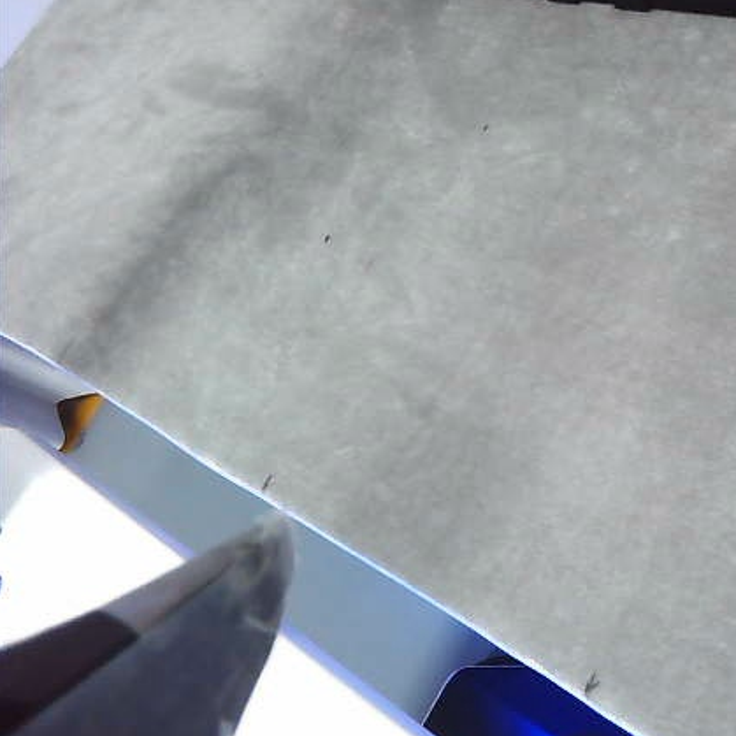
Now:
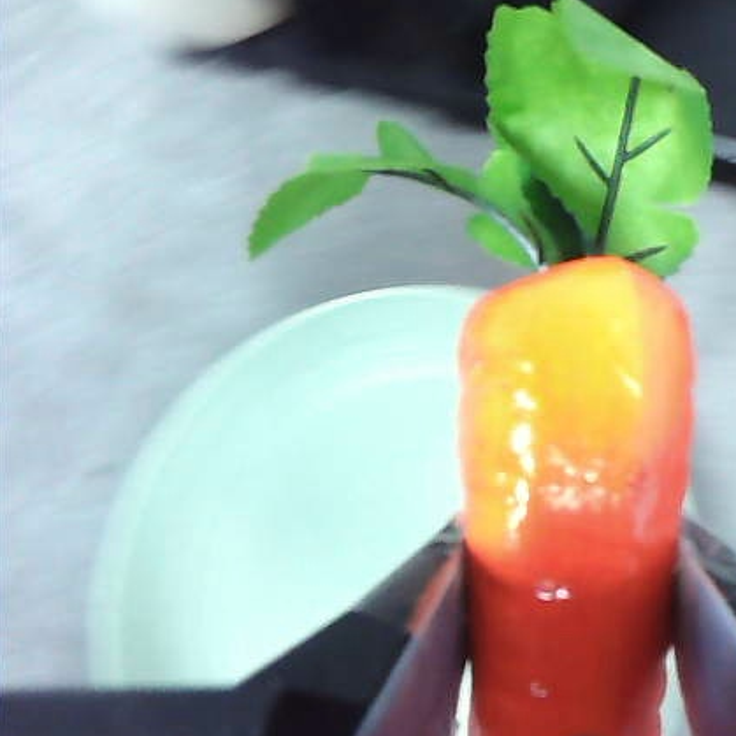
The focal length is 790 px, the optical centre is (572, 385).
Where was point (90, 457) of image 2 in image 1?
[317, 232]
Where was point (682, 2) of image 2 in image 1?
out of view
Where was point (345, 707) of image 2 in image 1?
on the gripper
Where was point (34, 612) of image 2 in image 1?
[287, 320]
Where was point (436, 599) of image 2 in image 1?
on the gripper
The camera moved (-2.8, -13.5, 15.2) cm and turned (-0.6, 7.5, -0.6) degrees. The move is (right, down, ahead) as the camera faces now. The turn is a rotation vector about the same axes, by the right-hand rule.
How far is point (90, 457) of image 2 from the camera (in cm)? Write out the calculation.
Same point in image 1: (317, 232)
Lens distortion: small
With the camera's turn undone = (317, 232) rotated by (0.6, -7.5, 0.6) degrees = (198, 212)
Parallax in y = 212 - 457 = -245 px
Pixels from centre = 212 - 385 = -173 px
Depth = (focal length * move down - pixels from centre * move ahead) / parallax = (790 * (-13.5) - (-173) * 15.2) / (-245) = (-10665 - (-2629.6)) / (-245) = -8035.4 / (-245) = 32.8 cm
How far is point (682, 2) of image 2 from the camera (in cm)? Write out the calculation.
Same point in image 1: out of view, so can't triangulate
Depth ~ 33.0 cm
